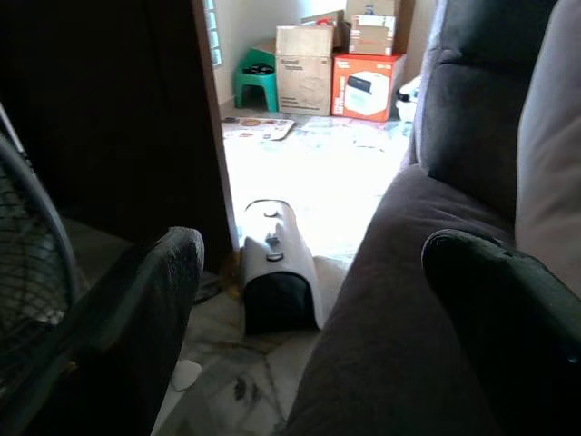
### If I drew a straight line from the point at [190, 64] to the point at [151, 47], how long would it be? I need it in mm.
118 mm

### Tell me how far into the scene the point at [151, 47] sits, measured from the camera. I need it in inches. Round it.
35 in

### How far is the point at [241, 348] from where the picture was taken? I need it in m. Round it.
1.01 m

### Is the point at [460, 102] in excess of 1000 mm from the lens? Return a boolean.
false

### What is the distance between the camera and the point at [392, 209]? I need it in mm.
558 mm

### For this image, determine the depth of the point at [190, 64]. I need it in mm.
865 mm

